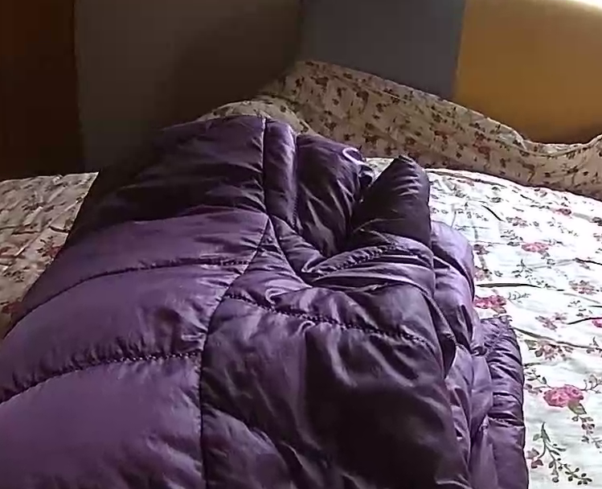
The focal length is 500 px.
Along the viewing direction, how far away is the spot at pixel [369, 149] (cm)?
112.8 cm
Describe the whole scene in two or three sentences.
A shiny purple quilted item, which looks like a puffer jacket, lies bunched up on a bed. The bedding is pale with a pattern of pink flowers and green leaves, and more floral fabric is heaped behind it. In the background are panels of brown, grey and mustard yellow, with bright light falling on the right side of the bed.
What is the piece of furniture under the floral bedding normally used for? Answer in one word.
Sleeping
